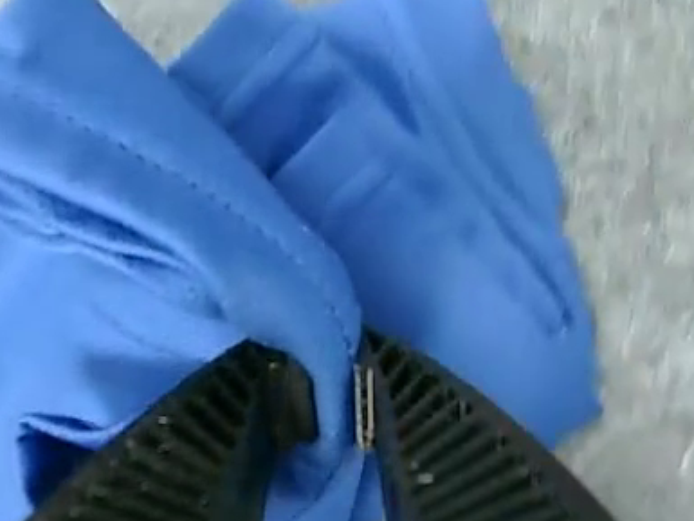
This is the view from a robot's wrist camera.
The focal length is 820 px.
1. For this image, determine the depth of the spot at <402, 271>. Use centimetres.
17.0 centimetres
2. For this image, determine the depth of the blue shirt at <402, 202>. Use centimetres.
17.0 centimetres
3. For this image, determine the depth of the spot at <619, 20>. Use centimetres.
20.6 centimetres
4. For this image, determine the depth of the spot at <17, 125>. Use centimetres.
12.9 centimetres
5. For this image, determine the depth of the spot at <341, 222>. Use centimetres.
16.9 centimetres
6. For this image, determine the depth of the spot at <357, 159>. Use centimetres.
16.9 centimetres
